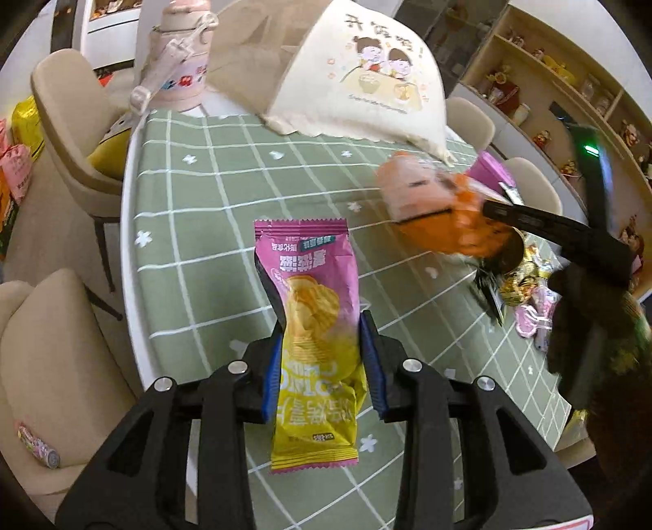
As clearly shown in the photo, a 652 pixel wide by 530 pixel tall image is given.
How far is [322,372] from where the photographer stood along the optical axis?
0.321ft

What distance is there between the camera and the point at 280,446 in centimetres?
8.3

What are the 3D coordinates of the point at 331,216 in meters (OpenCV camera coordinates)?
(0.007, -0.041, 0.236)

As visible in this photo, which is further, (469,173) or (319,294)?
(469,173)

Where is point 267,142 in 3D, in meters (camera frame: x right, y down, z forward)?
(-0.066, -0.140, 0.271)

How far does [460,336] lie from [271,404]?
0.698ft

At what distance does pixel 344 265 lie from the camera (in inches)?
4.48

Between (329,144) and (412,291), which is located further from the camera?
(329,144)

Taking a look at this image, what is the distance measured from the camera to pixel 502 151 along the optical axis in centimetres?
104.0

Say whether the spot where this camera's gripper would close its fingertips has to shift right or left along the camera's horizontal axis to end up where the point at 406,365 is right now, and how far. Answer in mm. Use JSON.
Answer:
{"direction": "right", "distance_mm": 27}

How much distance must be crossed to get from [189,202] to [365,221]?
6.61 inches

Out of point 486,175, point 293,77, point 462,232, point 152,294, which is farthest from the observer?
point 486,175

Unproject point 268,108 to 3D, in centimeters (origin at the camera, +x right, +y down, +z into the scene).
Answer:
(-7.4, -20.5, 29.0)

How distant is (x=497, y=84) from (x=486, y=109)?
318mm

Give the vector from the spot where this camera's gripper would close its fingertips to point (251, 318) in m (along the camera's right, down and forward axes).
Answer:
(-0.047, 0.004, 0.027)

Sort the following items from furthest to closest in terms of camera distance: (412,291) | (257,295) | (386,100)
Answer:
(386,100) → (412,291) → (257,295)

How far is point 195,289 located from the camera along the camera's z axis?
15.2 centimetres

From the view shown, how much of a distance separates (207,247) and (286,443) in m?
0.142

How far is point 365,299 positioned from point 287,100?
27.8 centimetres

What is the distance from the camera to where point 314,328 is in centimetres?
10.5

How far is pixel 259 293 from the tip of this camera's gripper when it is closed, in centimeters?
6.0

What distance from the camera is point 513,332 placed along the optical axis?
25.0 centimetres

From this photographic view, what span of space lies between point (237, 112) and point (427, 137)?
34.3 cm

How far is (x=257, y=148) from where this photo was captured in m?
0.258

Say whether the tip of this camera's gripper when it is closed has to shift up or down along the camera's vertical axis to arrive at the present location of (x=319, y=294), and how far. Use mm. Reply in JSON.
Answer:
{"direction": "up", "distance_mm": 20}

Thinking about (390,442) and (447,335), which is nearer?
(390,442)

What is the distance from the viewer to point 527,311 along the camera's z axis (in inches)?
11.15
